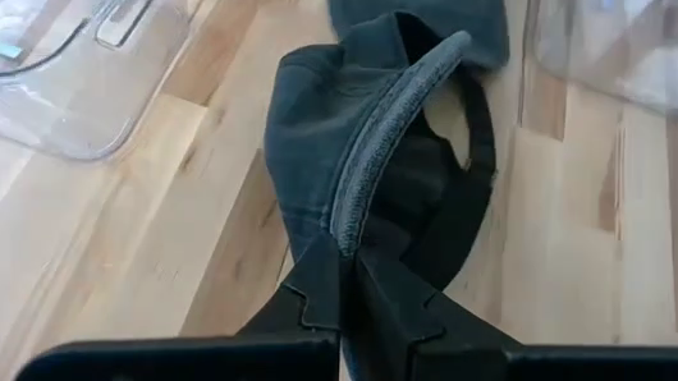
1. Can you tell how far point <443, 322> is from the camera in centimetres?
6.4 cm
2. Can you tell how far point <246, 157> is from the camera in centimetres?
28.5 cm
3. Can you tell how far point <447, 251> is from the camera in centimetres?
27.8 cm
